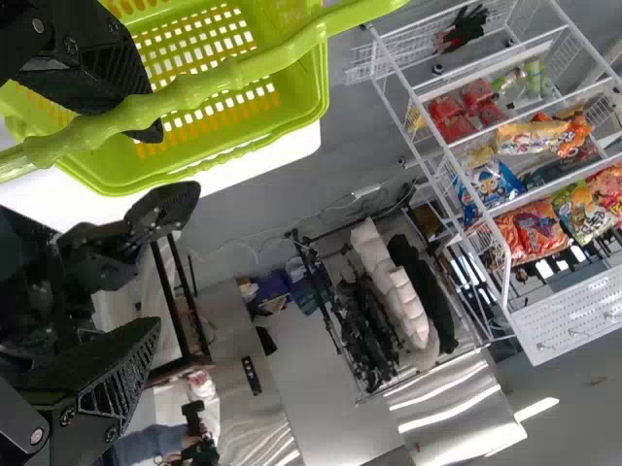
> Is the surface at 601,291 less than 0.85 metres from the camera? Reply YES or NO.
NO
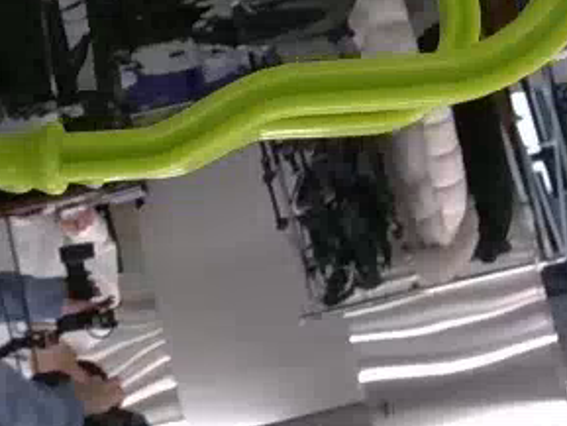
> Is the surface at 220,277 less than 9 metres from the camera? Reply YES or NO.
YES
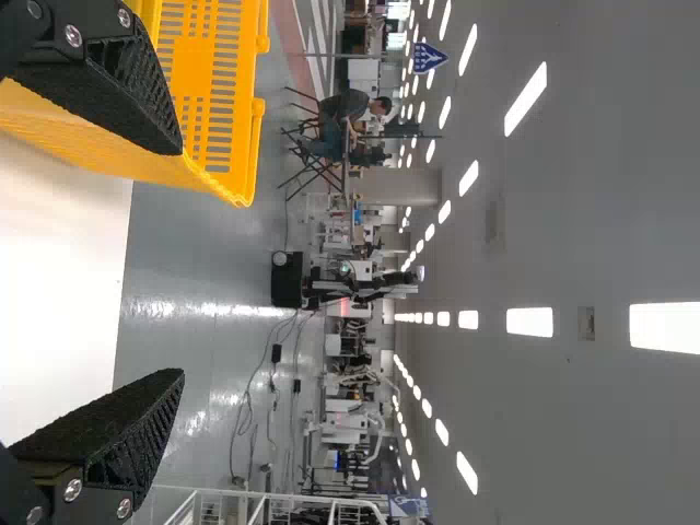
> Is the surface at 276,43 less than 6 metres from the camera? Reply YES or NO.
YES
